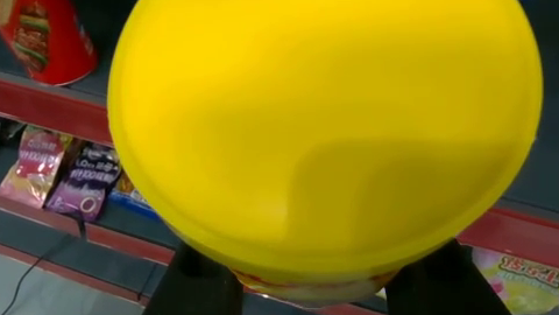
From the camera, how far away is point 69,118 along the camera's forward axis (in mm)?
366

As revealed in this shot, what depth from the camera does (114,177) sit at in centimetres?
77.2

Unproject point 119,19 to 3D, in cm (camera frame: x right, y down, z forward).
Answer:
(-17.4, -14.9, 42.1)

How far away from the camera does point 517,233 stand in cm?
29.5

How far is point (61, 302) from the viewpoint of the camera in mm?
1131

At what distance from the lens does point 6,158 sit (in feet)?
2.705

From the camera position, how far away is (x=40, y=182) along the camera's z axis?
77.2cm

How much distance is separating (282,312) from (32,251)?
0.758 meters

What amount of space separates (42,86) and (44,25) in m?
0.075

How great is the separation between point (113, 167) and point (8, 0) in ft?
1.779

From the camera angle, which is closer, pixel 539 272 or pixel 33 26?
pixel 33 26

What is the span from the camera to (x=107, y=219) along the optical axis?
73.4cm

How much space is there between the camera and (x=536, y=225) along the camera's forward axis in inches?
11.34

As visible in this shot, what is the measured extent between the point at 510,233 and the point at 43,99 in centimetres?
42.8

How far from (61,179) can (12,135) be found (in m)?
0.178

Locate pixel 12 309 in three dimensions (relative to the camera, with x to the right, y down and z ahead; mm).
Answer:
(-812, 462, 1126)

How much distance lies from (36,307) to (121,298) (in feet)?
0.856

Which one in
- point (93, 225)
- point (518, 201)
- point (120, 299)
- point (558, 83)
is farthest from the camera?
point (120, 299)

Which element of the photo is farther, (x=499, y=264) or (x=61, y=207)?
(x=61, y=207)

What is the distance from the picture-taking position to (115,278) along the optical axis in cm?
106.3

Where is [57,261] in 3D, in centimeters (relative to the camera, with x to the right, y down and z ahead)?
(-64.6, 30.5, 108.8)

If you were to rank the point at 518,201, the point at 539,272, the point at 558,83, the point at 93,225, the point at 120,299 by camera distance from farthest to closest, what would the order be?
1. the point at 120,299
2. the point at 93,225
3. the point at 539,272
4. the point at 558,83
5. the point at 518,201

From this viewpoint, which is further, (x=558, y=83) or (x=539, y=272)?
(x=539, y=272)
